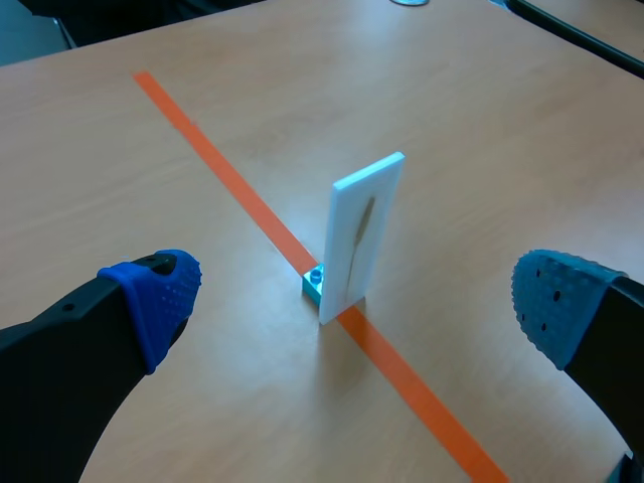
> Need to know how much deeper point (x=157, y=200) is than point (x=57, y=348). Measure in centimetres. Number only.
28.9
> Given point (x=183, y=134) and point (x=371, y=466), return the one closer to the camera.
point (x=371, y=466)
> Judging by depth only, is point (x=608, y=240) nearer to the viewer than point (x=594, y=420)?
no
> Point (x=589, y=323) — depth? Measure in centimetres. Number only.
8.4
